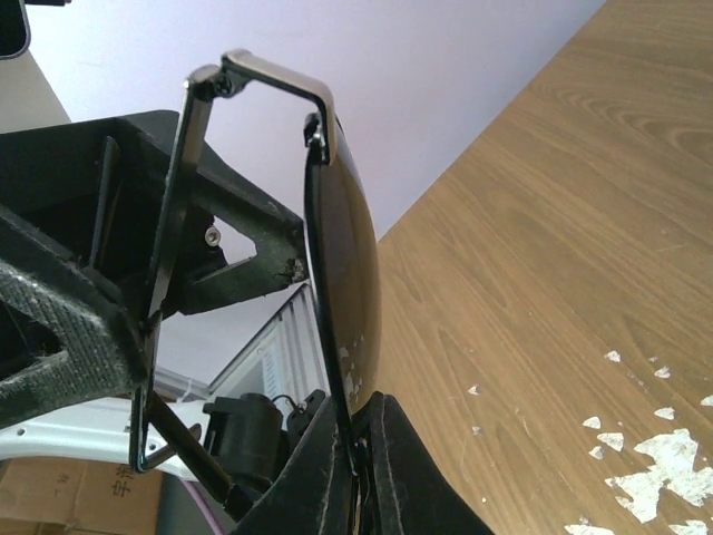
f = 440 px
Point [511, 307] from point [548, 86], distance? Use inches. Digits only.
11.7
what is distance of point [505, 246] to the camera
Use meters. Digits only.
0.457
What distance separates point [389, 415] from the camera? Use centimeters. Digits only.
8.0
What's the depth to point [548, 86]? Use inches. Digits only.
20.8
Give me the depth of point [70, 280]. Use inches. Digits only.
2.9
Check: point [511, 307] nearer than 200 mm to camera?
No.
